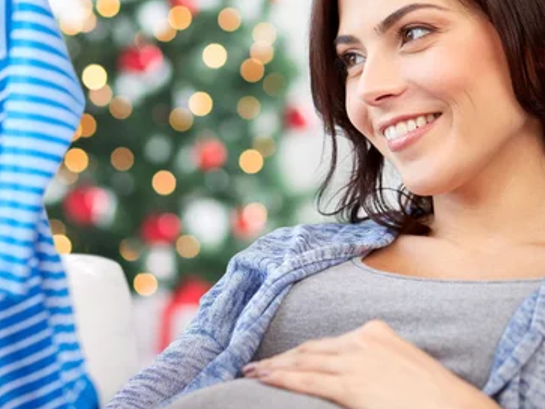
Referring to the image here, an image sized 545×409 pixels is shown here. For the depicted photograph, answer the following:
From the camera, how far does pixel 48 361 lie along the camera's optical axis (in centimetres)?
102

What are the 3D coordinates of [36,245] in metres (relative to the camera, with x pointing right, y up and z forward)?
(-0.23, -0.04, 1.01)

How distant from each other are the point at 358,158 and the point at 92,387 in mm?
900

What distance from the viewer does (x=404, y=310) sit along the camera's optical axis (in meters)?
1.37

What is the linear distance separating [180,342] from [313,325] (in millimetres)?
217

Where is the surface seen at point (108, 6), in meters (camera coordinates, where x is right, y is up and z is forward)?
(-0.59, 0.71, 3.66)

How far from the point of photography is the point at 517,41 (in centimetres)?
142

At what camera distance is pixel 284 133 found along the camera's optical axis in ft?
12.5

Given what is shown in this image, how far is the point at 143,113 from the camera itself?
370 cm

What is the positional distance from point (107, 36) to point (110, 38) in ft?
0.04

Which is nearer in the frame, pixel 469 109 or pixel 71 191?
pixel 469 109

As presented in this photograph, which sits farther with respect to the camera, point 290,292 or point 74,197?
point 74,197

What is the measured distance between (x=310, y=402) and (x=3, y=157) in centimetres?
42

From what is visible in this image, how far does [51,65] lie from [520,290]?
69cm

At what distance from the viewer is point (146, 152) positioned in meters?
3.70

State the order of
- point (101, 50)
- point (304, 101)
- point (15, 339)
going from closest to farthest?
point (15, 339)
point (101, 50)
point (304, 101)

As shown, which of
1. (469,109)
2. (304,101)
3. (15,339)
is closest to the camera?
(15,339)

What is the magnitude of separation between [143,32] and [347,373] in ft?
8.88

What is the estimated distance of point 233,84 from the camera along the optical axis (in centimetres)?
373

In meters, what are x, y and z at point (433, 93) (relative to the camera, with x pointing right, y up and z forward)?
(0.22, 0.15, 1.41)

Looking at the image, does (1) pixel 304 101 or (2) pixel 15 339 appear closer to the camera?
(2) pixel 15 339

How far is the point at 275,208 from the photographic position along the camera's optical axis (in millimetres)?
3790

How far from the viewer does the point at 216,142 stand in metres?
3.75
